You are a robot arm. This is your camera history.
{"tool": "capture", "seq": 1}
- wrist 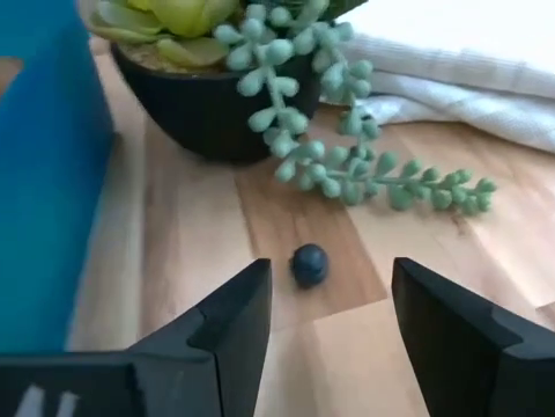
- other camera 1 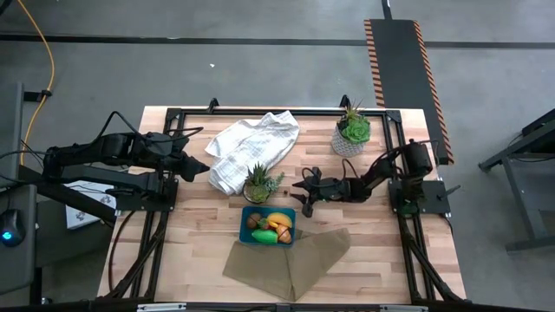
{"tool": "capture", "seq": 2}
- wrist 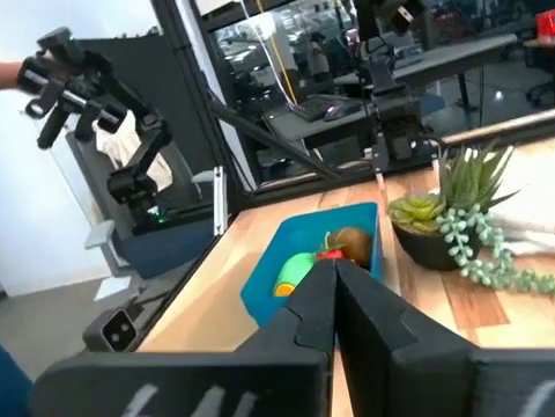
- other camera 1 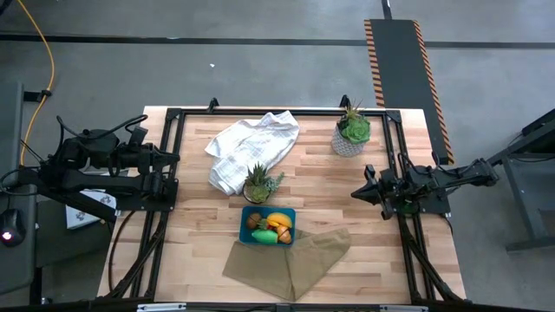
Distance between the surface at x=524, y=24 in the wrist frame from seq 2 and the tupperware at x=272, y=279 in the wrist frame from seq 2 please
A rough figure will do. about 3911 millimetres
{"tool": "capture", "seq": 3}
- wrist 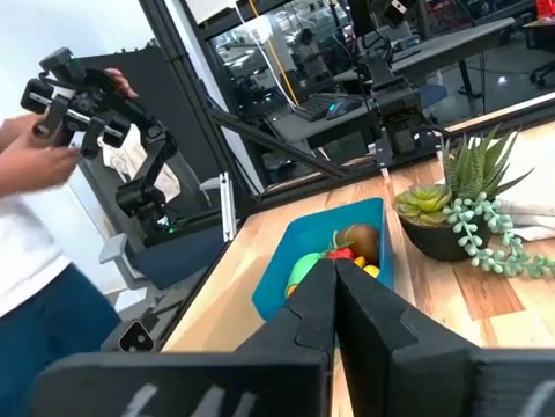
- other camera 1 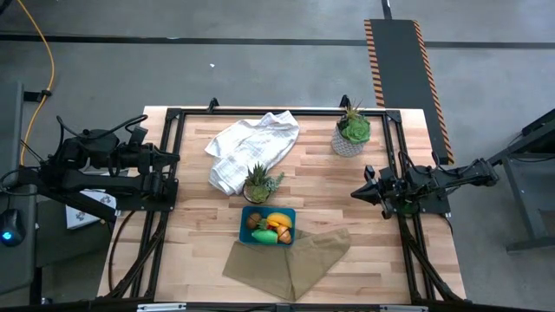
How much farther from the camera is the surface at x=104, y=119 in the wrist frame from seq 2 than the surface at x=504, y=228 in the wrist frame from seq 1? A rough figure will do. 647 millimetres
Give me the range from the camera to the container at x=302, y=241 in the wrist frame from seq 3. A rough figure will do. about 494 millimetres
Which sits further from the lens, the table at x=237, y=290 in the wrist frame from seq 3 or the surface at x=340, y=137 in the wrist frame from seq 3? the surface at x=340, y=137 in the wrist frame from seq 3
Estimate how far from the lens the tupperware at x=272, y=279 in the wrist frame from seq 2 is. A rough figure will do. about 419 millimetres
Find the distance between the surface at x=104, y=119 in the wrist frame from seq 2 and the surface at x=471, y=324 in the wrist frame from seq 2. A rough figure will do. about 764 millimetres
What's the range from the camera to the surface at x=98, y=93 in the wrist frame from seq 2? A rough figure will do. about 852 millimetres
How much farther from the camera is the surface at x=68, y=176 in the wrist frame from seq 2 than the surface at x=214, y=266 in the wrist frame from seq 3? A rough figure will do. 2260 millimetres
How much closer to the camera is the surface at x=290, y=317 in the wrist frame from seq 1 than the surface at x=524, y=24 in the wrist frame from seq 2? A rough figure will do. 3032 millimetres
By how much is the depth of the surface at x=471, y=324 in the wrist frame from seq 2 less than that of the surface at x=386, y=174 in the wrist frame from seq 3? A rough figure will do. 392 millimetres
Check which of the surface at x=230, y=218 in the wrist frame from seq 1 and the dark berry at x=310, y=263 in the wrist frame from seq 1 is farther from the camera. the surface at x=230, y=218 in the wrist frame from seq 1
